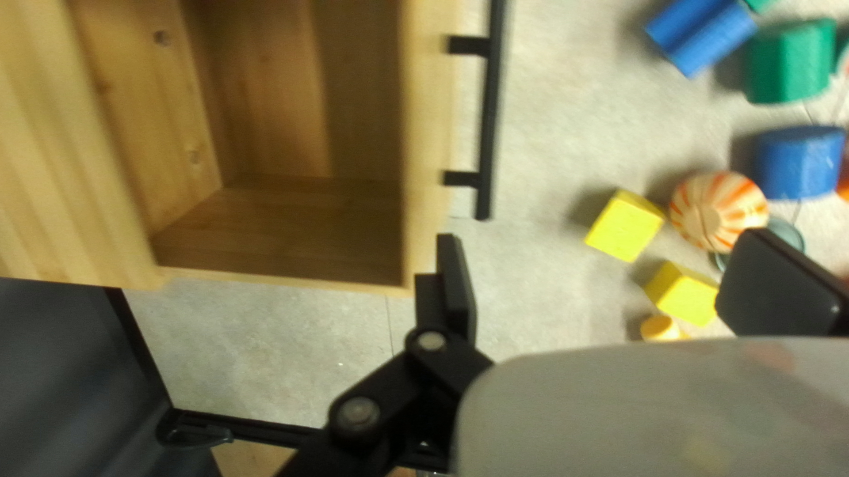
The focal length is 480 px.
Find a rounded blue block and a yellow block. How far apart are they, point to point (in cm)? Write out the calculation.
Rounded blue block: at (800, 151), depth: about 28.4 cm
Yellow block: at (629, 222), depth: about 33.2 cm
Offset across the image: about 9.1 cm
Depth offset = 33.2 - 28.4 = 4.8 cm
Total distance = sqrt(offset across the image^2 + depth offset^2) = sqrt(9.1^2 + 4.8^2) = 10.3 cm
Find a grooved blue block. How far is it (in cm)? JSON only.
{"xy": [700, 28], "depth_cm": 26.1}
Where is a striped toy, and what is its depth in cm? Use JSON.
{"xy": [717, 207], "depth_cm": 29.9}
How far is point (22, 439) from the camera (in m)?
0.536
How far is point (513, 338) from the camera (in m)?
0.440
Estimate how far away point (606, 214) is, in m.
0.333
